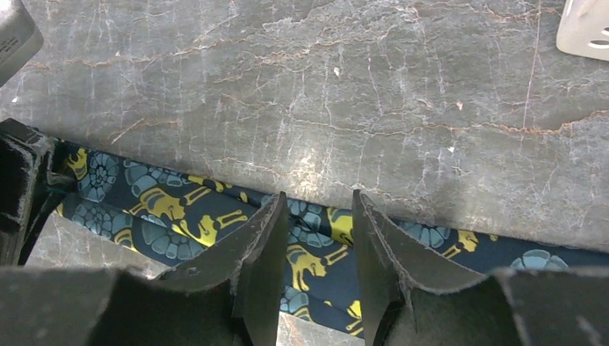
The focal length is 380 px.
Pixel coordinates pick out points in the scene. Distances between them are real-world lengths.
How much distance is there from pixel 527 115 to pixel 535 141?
14mm

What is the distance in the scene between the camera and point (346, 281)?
0.20 m

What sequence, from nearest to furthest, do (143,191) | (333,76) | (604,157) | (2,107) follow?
(604,157) < (333,76) < (143,191) < (2,107)

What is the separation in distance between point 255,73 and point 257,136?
0.132ft

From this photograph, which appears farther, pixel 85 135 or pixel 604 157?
pixel 85 135

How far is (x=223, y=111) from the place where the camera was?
248 mm

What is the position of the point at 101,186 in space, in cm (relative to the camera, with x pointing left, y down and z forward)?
(13.7, 0.9, 26.3)

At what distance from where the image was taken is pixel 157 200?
244 millimetres

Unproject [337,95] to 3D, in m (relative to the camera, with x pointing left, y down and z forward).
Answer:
(-0.020, -0.046, 0.223)

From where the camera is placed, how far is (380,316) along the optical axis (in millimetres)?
87

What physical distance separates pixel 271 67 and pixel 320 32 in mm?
38

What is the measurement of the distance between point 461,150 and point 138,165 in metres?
0.20

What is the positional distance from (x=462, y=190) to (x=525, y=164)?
3.4 centimetres

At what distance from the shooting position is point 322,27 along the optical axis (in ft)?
0.75

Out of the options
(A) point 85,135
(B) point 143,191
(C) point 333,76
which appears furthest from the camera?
(A) point 85,135

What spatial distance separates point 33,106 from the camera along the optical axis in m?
0.31

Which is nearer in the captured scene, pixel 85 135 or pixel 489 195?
pixel 489 195

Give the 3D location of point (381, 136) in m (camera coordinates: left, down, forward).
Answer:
(-0.044, -0.021, 0.213)

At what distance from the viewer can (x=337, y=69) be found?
0.22 m

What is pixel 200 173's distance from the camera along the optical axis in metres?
0.25

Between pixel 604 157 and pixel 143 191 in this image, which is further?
pixel 143 191

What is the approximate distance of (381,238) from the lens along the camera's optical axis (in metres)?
0.10

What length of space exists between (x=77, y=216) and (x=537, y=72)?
30.2 cm
